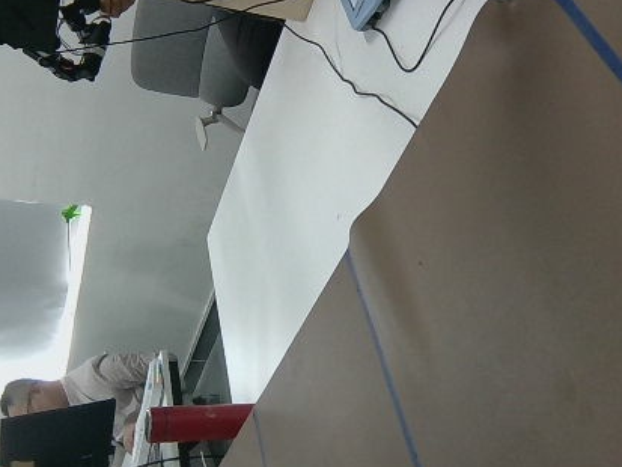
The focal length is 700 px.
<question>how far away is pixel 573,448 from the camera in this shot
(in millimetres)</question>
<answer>497 mm</answer>
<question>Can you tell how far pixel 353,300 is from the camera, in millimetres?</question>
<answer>821 mm</answer>
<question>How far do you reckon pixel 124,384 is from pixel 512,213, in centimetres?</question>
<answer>239.8 cm</answer>
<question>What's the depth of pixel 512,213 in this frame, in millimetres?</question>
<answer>569 mm</answer>
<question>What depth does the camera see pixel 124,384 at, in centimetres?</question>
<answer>271.2 cm</answer>
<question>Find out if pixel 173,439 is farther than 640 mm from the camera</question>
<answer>yep</answer>
